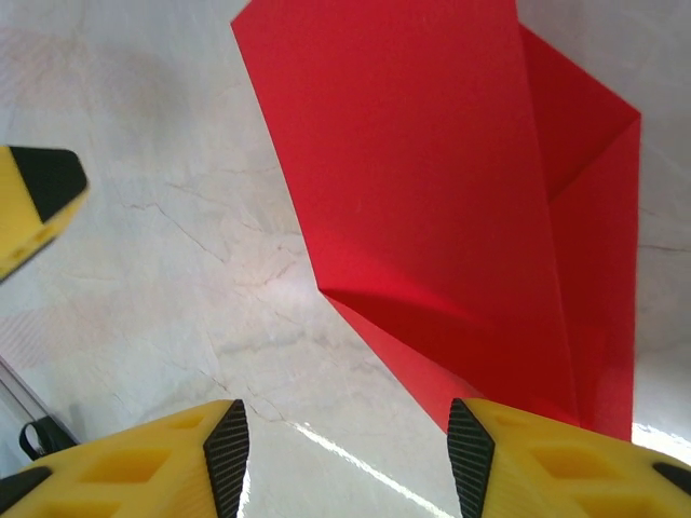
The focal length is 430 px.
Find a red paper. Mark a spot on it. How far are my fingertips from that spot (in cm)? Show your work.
Where the fingertips would meet: pixel (347, 420), depth: about 9.3 cm
Red paper: pixel (459, 164), depth: about 10.4 cm
Ahead = object depth - fingertip depth = 10.4 - 9.3 = 1.1 cm
Right of the fingertips: about 2.8 cm
Down from the fingertips: about -5.9 cm
Total distance = sqrt(ahead^2 + right^2 + down^2) = sqrt(1.1^2 + 2.8^2 + (-5.9)^2) = 6.6 cm
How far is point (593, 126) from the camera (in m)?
0.097
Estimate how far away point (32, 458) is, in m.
0.420
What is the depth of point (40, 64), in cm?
27.6
